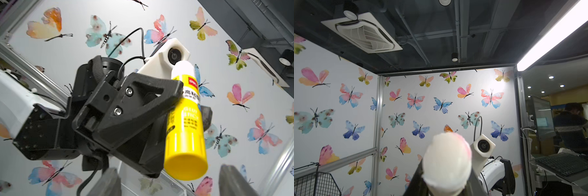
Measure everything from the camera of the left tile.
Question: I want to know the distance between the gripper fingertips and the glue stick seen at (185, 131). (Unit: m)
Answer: ~0.026 m

